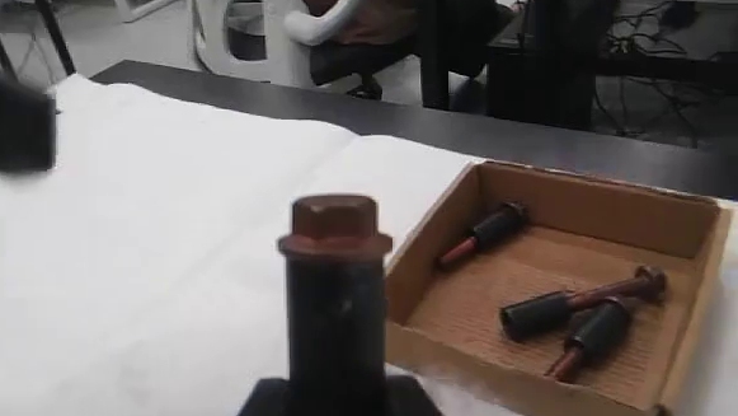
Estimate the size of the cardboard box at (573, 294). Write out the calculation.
True size ≈ 15.5 cm
Endpoints: (408, 239), (698, 336)
Size in the image = √((698 - 408)² + (336 - 239)²) = 306 px
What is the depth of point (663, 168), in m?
0.463
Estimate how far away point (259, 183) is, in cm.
52.5
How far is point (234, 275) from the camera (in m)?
0.435
